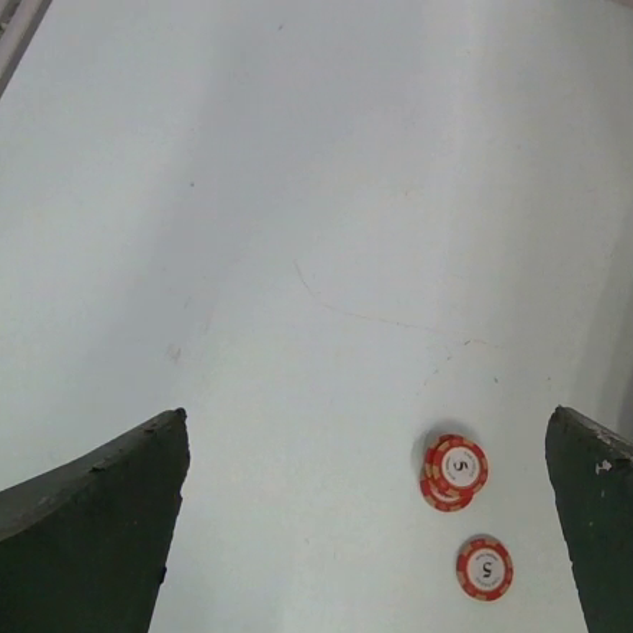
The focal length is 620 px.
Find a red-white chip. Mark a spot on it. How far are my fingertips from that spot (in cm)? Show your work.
Where the fingertips would meet: pixel (364, 425), depth ≈ 14.9 cm
Red-white chip: pixel (482, 560), depth ≈ 41.5 cm
Forward = object depth − fingertip depth = 41.5 − 14.9 = 26.6 cm
Right of the fingertips ≈ 7.6 cm
Down from the fingertips ≈ 12.5 cm
Total distance = √(forward² + right² + down²) = √(26.6² + 7.6² + 12.5²) = 30.4 cm
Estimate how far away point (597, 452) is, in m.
0.115
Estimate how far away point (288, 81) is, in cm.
49.0
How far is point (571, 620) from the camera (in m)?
0.419
